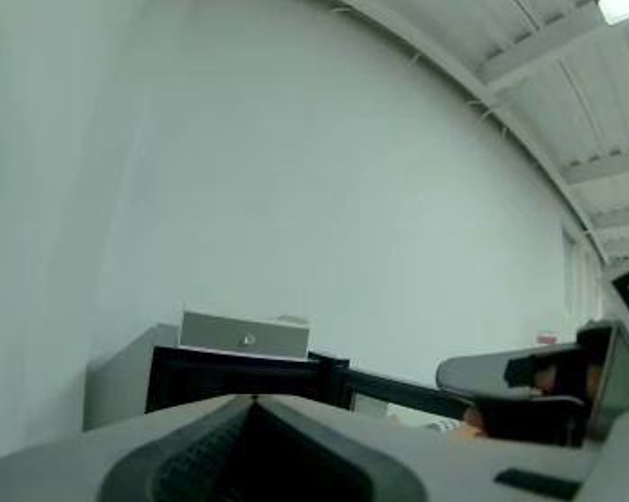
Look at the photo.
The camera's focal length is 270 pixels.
measured depth of the fridge seen at [211, 378]: 16.8 inches
the spot at [465, 349] or the spot at [262, 153] in front: the spot at [262, 153]
the spot at [343, 130] camera distance: 43.6 inches
the spot at [204, 267] range from camera: 29.1 inches
the spot at [285, 33] distance from the fridge seen at [211, 378]: 53.9 inches
